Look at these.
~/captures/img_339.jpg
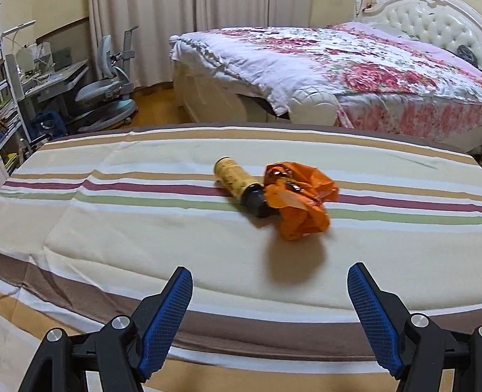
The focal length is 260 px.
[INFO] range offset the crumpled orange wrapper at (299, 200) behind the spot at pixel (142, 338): 3.6 inches
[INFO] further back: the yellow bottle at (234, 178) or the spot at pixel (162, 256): the yellow bottle at (234, 178)
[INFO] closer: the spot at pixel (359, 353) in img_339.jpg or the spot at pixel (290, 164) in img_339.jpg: the spot at pixel (359, 353) in img_339.jpg
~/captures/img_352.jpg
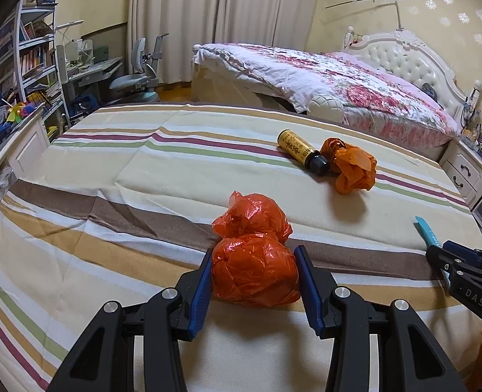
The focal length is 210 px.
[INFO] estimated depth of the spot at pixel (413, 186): 8.7 inches
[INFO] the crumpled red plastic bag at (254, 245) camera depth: 4.1 inches
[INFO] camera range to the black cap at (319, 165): 8.0 inches
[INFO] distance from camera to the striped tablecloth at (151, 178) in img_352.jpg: 7.6 inches
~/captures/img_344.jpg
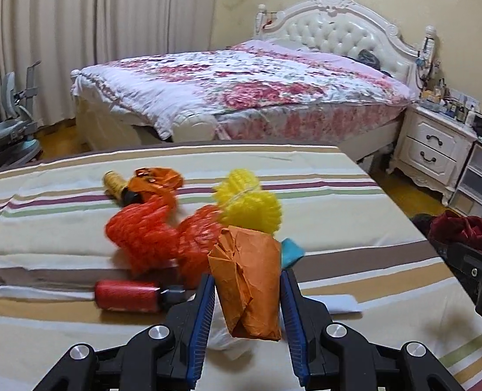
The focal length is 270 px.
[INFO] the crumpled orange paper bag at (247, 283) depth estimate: 4.3 inches
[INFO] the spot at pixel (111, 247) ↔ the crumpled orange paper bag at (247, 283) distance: 7.1 inches
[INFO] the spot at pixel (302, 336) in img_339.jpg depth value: 5.3 inches
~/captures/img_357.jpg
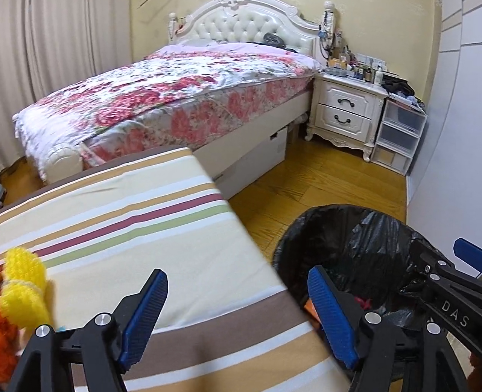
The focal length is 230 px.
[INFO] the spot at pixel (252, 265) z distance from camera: 7.0 inches
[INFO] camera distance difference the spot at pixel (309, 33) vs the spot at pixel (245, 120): 22.3 inches
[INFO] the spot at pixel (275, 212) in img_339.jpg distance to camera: 8.3 inches
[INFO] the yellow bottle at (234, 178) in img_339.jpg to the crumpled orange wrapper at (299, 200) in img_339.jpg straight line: 3.0 inches
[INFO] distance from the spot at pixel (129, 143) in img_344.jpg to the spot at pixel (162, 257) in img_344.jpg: 32.3 inches
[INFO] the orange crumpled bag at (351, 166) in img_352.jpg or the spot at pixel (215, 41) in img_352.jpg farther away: the spot at pixel (215, 41) in img_352.jpg
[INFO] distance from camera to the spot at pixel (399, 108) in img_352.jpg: 24.5 inches
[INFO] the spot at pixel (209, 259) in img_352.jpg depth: 4.1 inches
